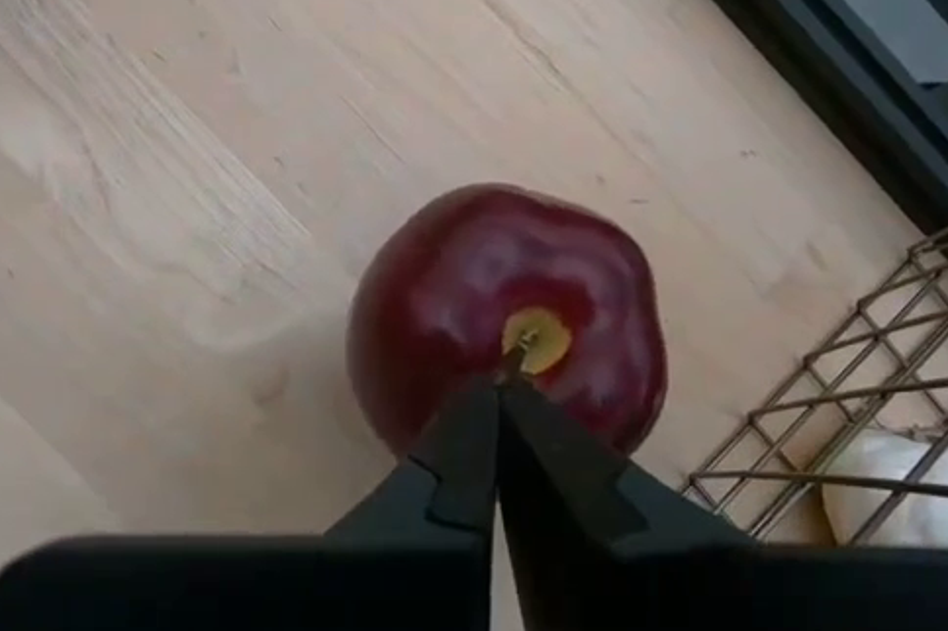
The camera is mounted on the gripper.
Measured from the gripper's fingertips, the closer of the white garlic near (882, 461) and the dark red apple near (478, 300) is the dark red apple.
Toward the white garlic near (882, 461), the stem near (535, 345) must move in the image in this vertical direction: down.
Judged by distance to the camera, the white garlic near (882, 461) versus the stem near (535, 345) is farther.
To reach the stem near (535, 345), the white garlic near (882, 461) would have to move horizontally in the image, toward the left.
